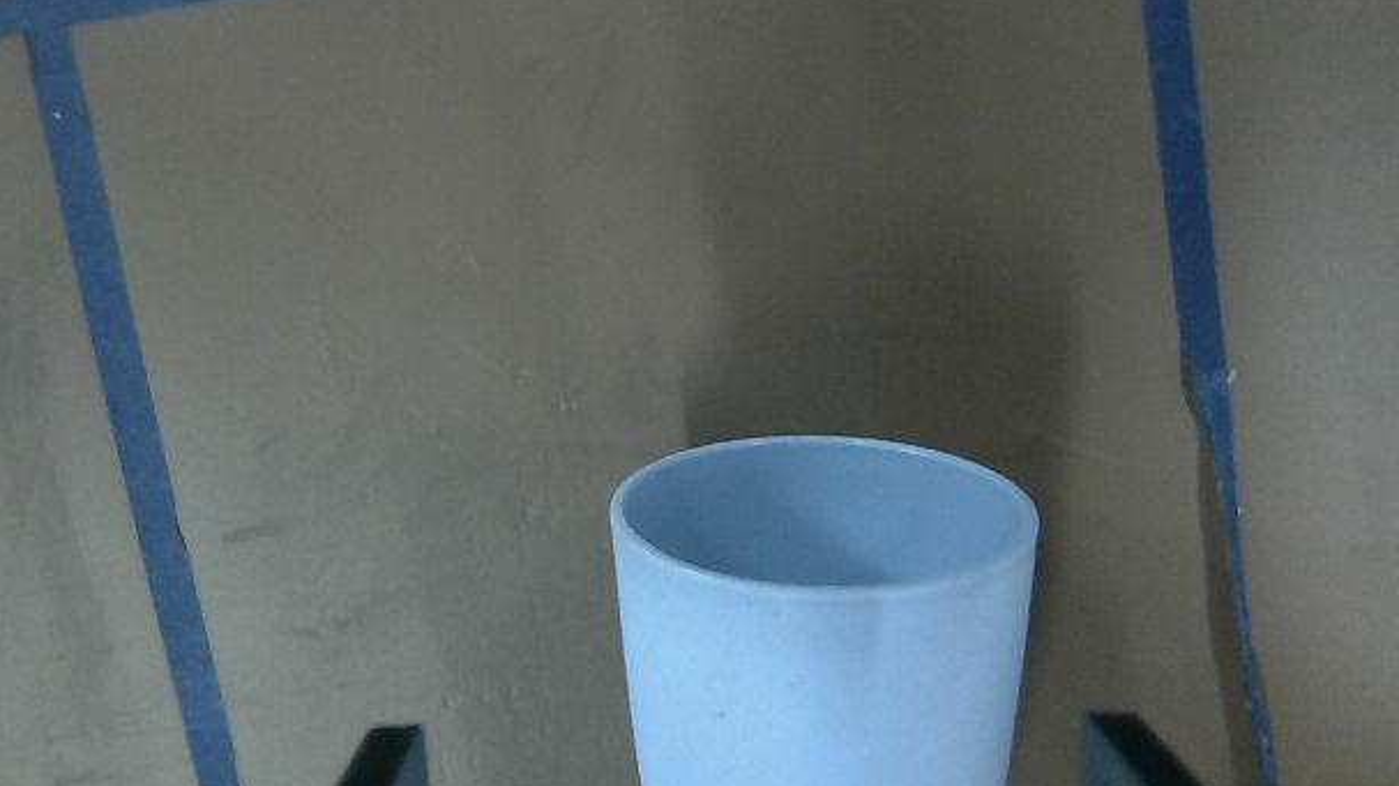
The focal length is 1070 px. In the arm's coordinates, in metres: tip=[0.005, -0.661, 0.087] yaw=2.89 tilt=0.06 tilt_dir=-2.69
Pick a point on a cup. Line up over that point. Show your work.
Cup: pixel (900, 602)
Where the gripper would land: (735, 703)
Offset right in the image ≈ 0.025 m
Offset up in the image ≈ 0.018 m
Image right, in the arm's axes = (cos(yaw), sin(yaw)) = (cos(2.89), sin(2.89)) = (-0.969, 0.249)
Image up, in the arm's axes = (-sin(yaw), cos(yaw)) = (-0.249, -0.969)
Move = offset right × image right + offset up × image up = 0.025 × (-0.969, 0.249) + 0.018 × (-0.249, -0.969) = (-0.029, -0.011) m
Target = tip + move = (0.005, -0.661) + (-0.029, -0.011) = (-0.024, -0.672) m
Length of the move = √((-0.029)² + (-0.011)²) = 0.031 m
Lined up to begin with (within 0.02 m)? 0.031 ≥ 0.02, so no
